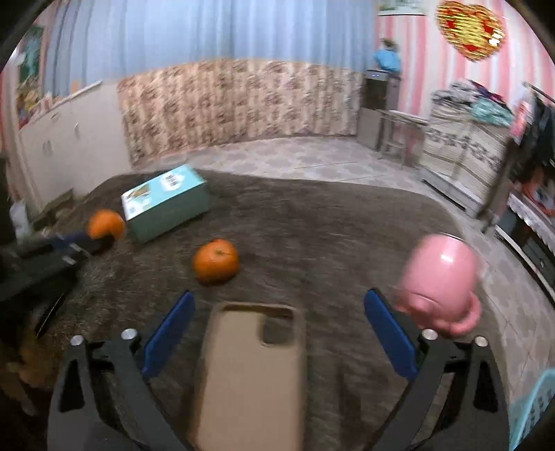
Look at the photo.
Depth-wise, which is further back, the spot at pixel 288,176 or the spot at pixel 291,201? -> spot at pixel 288,176
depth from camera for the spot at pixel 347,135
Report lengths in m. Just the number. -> 2.621
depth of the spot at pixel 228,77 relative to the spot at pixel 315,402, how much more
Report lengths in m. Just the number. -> 1.620
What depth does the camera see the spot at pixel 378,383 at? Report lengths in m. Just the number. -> 0.121
